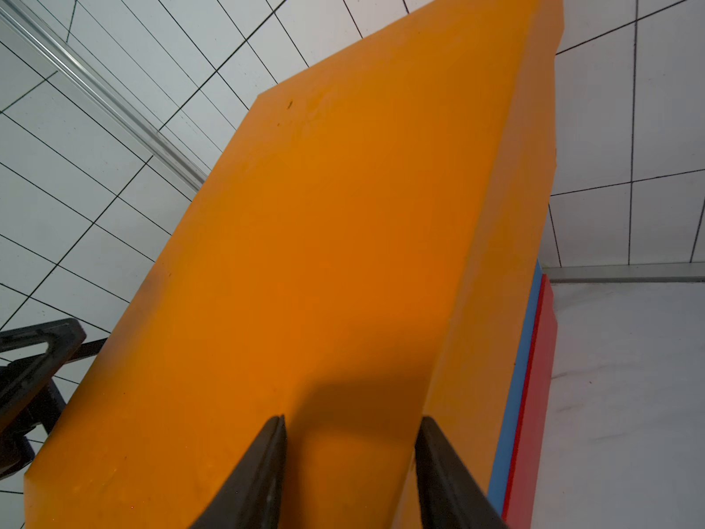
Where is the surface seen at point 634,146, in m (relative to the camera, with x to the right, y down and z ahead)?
(0.282, -0.110, 0.294)

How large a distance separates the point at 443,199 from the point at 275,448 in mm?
86

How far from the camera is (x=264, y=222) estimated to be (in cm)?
16.0

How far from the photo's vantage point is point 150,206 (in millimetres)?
593

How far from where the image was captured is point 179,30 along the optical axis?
15.08 inches

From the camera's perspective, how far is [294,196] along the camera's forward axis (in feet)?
0.50

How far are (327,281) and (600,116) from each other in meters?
0.34

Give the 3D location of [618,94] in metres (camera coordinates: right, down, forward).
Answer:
(0.242, -0.143, 0.267)

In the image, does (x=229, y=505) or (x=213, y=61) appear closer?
(x=229, y=505)

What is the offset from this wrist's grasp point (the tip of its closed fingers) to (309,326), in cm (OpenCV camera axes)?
(-1.6, -3.0, 1.0)

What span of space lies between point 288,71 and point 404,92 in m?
0.30

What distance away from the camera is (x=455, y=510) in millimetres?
61

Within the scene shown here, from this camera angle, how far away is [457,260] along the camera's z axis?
87 millimetres

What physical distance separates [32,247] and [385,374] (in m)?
0.66

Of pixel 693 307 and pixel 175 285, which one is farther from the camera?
pixel 693 307

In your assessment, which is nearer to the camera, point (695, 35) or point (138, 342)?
point (138, 342)

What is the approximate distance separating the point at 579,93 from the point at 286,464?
0.36 meters

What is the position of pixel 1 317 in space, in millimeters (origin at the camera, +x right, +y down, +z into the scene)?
(-544, 76, 458)

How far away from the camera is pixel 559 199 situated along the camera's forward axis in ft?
1.21

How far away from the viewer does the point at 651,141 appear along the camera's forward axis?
0.29 m

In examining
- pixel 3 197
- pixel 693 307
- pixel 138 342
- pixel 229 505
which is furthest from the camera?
pixel 3 197

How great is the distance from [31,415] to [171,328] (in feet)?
0.51

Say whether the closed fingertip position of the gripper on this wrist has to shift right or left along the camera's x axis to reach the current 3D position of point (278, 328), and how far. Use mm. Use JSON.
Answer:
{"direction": "left", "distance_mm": 29}

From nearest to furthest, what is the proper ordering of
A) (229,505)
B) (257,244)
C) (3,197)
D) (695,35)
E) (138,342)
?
(229,505)
(257,244)
(138,342)
(695,35)
(3,197)

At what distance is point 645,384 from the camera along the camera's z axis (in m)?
0.33

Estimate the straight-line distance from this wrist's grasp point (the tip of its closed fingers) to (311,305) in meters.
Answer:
0.04

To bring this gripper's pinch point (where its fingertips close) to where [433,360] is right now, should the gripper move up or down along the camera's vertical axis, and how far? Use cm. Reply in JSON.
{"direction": "up", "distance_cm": 2.7}
